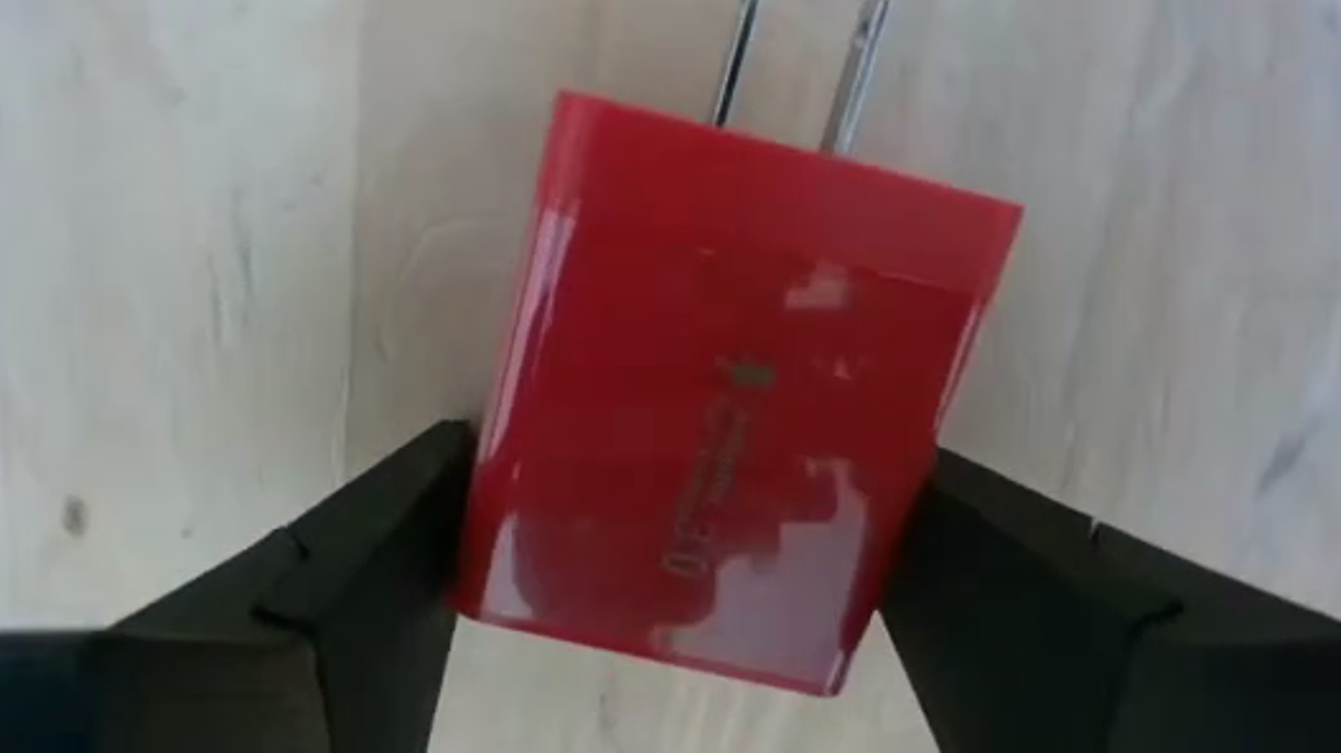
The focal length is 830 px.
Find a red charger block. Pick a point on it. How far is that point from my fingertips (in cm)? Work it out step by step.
Where the fingertips would meet: pixel (656, 447), depth ≈ 11.0 cm
Red charger block: pixel (731, 449), depth ≈ 8.3 cm
Ahead = object depth - fingertip depth = 8.3 - 11.0 = -2.7 cm
Right of the fingertips ≈ 0.5 cm
Down from the fingertips ≈ -0.4 cm
Distance = √(ahead² + right² + down²) = √((-2.7)² + 0.5² + (-0.4)²) = 2.8 cm
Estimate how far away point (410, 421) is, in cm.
12.0
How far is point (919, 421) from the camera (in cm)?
8.2
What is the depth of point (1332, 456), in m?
0.118
